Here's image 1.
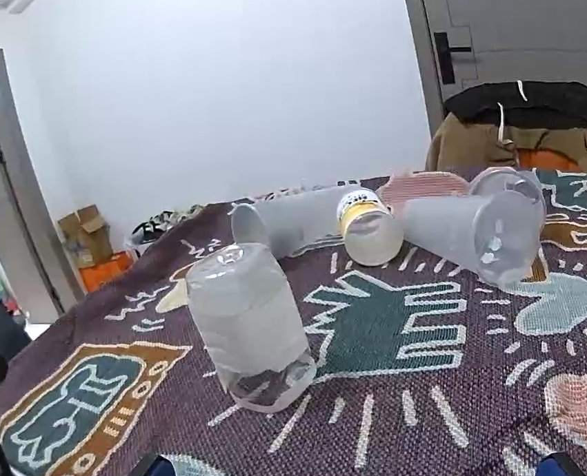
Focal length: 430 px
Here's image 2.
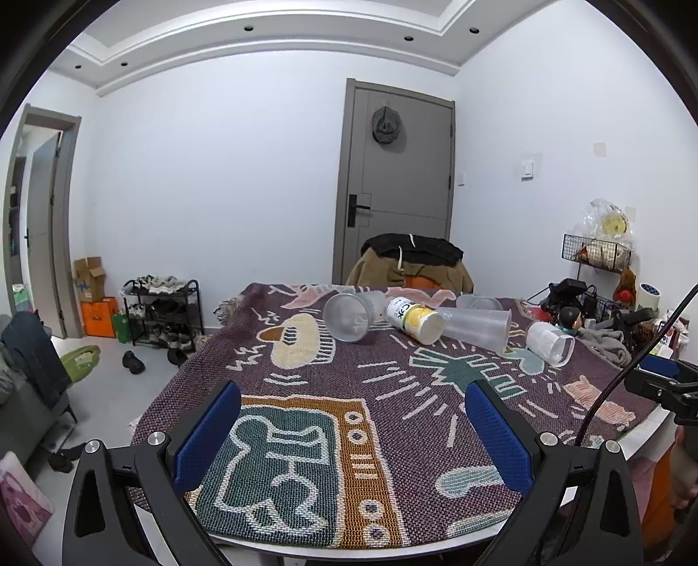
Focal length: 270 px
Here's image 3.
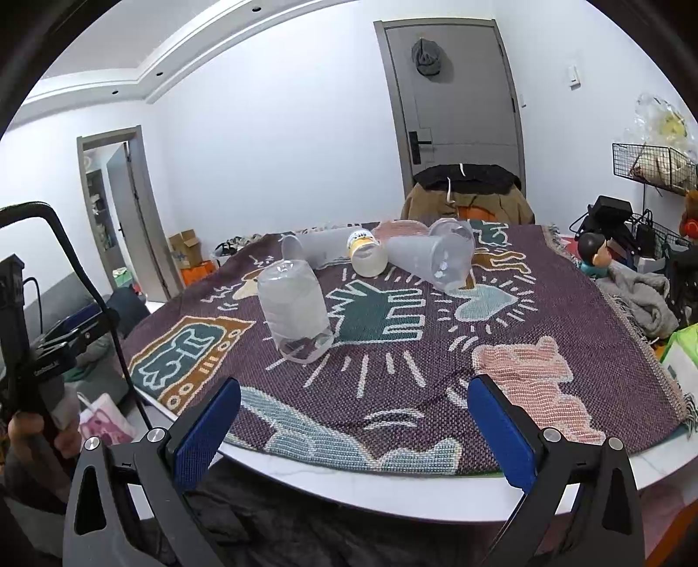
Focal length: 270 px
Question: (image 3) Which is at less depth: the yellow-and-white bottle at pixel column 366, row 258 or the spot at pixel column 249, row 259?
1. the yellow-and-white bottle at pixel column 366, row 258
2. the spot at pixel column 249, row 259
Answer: 1.

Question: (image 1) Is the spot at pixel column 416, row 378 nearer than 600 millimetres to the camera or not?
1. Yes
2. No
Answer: 1.

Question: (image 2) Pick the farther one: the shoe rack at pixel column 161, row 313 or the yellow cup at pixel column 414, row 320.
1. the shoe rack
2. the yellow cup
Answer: 1.

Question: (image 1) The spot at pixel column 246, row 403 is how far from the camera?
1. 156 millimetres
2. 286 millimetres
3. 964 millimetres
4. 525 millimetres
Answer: 2.

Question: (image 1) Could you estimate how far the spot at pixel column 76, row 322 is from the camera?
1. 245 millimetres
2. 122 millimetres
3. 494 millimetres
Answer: 3.

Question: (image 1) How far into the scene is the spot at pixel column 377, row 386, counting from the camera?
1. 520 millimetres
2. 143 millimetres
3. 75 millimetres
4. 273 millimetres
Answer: 4.

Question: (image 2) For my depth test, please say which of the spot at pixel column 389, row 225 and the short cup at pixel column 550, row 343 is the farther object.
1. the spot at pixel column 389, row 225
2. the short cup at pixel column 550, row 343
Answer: 1.

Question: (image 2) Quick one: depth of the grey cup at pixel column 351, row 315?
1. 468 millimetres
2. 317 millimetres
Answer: 1.

